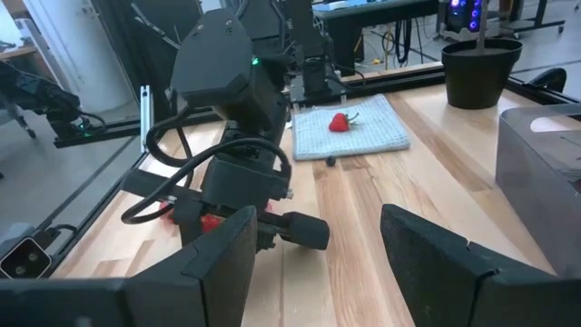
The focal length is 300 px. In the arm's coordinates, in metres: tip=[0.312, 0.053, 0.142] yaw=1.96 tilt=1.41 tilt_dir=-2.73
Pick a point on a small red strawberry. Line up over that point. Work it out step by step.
Small red strawberry: pixel (339, 123)
Spot straight below the gripper: below the picture
Offset right in the picture ≈ 0.058 m
Offset up in the picture ≈ 0.389 m
Picture right, in the arm's axes = (cos(yaw), sin(yaw)) = (cos(1.96), sin(1.96)) = (-0.379, 0.925)
Picture up, in the arm's axes = (-sin(yaw), cos(yaw)) = (-0.925, -0.379)
Move = offset right × picture right + offset up × picture up = 0.058 × (-0.379, 0.925) + 0.389 × (-0.925, -0.379) = (-0.382, -0.094) m
New position = tip + move = (0.312, 0.053) + (-0.382, -0.094) = (-0.070, -0.041) m
Length of the move = √((-0.382)² + (-0.094)²) = 0.393 m
Already lined up (within 0.02 m)? 0.393 ≥ 0.02, so no
